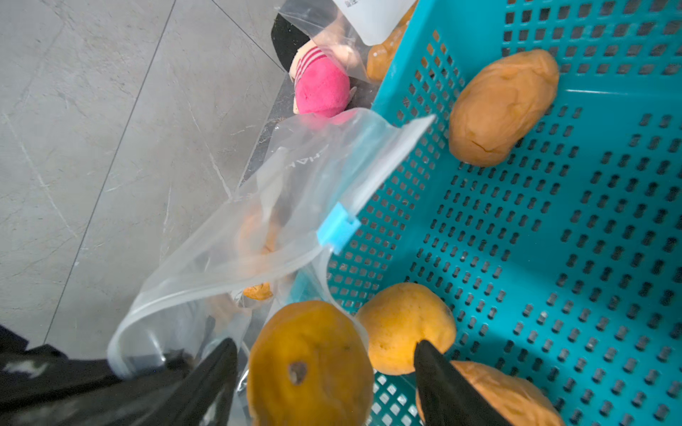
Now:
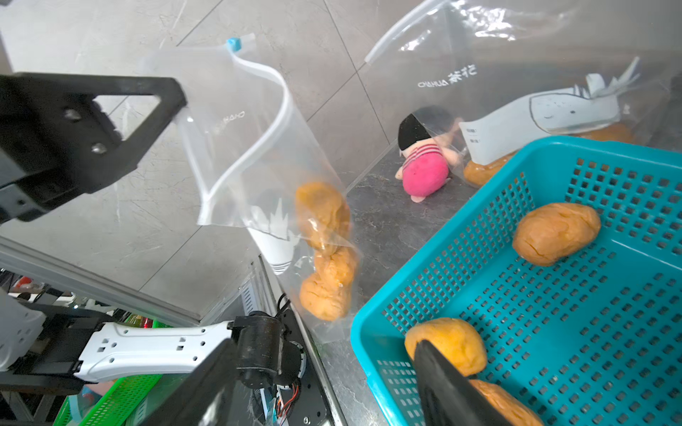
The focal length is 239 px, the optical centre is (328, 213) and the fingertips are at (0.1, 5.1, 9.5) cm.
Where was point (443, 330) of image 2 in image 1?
[390, 314]
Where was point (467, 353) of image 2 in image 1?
[429, 334]
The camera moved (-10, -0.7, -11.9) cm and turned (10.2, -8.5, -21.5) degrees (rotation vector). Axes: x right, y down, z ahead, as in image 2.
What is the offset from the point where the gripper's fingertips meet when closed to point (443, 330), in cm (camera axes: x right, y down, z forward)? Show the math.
Match in image 1: (390, 314)
Lens distortion: small
Corrected for the turn = (390, 314) rotated by (-10.2, 8.5, 21.5) degrees = (381, 400)
Disparity in y = 400 - 330 = 70 px
Pixels from centre = 400 - 213 = 187 px
Depth = (focal length * move down - pixels from centre * move ahead) / disparity = (239 * (-0.7) - 187 * (-11.9)) / 70 = (-167.3 - (-2225.3)) / 70 = 2058 / 70 = 29.4 cm
Right of the camera ~ 14.2 cm
Down from the camera ~ 13.4 cm
Offset = (right, down, depth) - fingertips = (14.2, 13.4, 29.4) - (0.1, 5.1, 9.5) = (14.1, 8.3, 19.9) cm
Between the fingers? no
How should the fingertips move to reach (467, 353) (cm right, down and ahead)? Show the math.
Match in image 1: (429, 334)
Lens distortion: small
Corrected for the turn = (429, 334) rotated by (-10.2, 8.5, 21.5) degrees = (417, 448)
Disparity in y = 448 - 353 = 95 px
Pixels from centre = 448 - 213 = 235 px
Depth = (focal length * move down - pixels from centre * move ahead) / disparity = (239 * (-0.7) - 235 * (-11.9)) / 95 = (-167.3 - (-2796.5)) / 95 = 2629.2 / 95 = 27.7 cm
Right of the camera ~ 16.2 cm
Down from the camera ~ 15.1 cm
Offset = (right, down, depth) - fingertips = (16.2, 15.1, 27.7) - (0.1, 5.1, 9.5) = (16.1, 10.0, 18.2) cm
Between the fingers? no
